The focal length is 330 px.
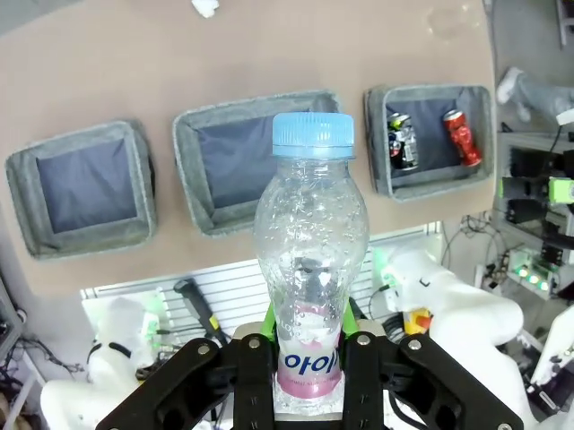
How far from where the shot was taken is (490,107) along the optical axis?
59.4cm

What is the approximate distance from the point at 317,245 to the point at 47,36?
0.70 meters

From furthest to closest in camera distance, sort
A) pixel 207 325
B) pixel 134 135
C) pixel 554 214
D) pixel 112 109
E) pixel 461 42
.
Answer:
pixel 554 214, pixel 207 325, pixel 461 42, pixel 112 109, pixel 134 135

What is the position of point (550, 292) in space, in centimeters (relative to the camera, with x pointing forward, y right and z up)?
(171.3, 180.4, -50.5)

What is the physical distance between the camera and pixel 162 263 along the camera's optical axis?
631mm

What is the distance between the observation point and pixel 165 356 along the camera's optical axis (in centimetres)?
83.3

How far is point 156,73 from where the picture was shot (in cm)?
52.0

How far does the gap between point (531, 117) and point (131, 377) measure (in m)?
2.48

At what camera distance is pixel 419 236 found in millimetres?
907

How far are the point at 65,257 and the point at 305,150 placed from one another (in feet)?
1.97

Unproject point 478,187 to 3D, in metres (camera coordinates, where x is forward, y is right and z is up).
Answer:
(0.744, 0.484, 0.084)

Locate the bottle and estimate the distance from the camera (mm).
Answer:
(312, 259), 103 mm

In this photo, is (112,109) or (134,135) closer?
(134,135)

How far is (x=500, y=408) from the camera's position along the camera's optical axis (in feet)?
0.23

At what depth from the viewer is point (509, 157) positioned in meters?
1.61

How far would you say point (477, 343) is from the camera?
532 mm

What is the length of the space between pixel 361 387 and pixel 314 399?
0.04 m

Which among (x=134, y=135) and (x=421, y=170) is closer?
(x=134, y=135)
